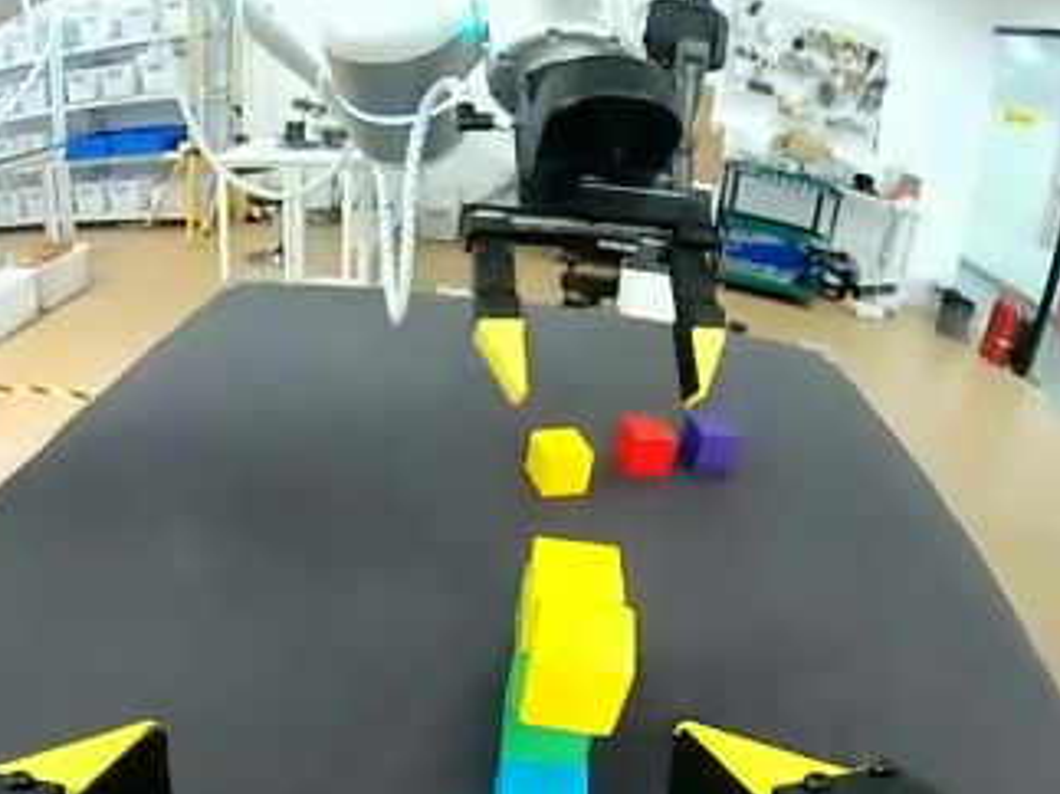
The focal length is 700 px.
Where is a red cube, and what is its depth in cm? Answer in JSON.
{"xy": [644, 447], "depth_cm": 44.1}
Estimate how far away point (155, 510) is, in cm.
38.5
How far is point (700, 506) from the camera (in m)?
0.426
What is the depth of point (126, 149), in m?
3.869
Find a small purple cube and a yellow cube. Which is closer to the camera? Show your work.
Small purple cube: at (710, 434), depth ≈ 45.0 cm
Yellow cube: at (579, 664), depth ≈ 19.4 cm
Compare the depths: 19.4 < 45.0
Closer: yellow cube
